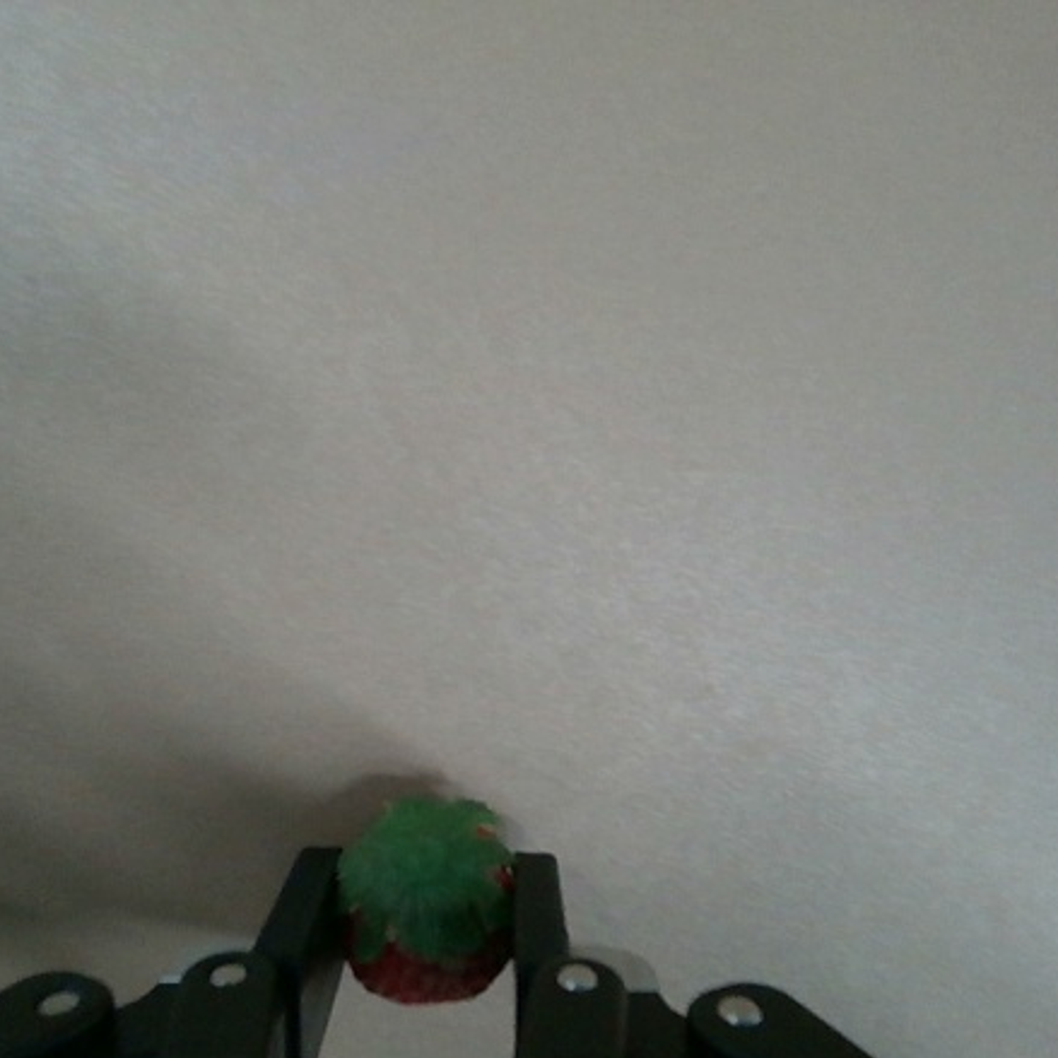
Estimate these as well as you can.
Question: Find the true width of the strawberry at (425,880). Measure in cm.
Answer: 2.6

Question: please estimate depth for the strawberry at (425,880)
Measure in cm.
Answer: 14.1

